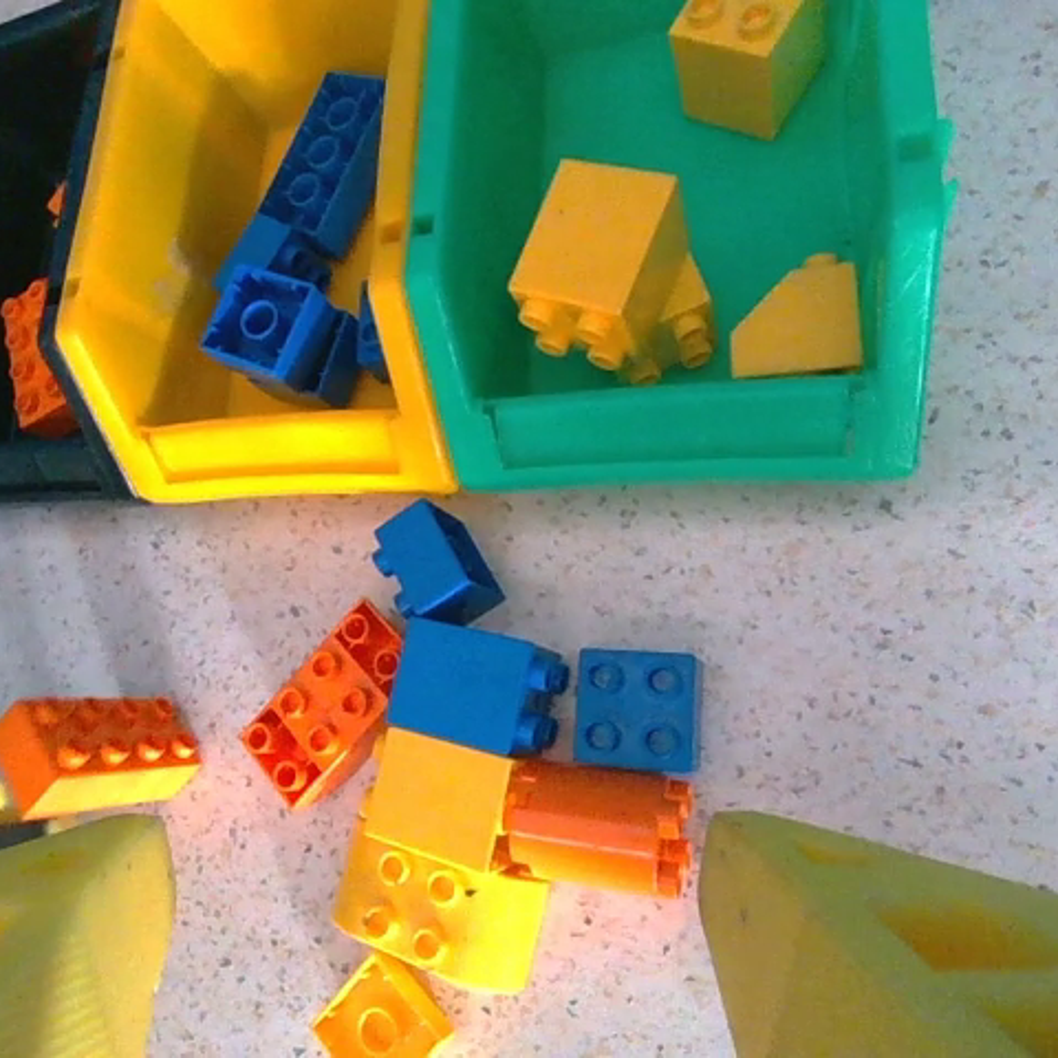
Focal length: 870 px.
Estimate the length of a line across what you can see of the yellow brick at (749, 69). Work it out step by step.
Real size ≈ 4.4 cm
Edge pixels: (677, 69), (818, 69)
Apparent size = 818 - 677 = 141 px
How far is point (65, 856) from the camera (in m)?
0.080
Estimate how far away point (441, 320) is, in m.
0.224
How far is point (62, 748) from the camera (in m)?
0.265
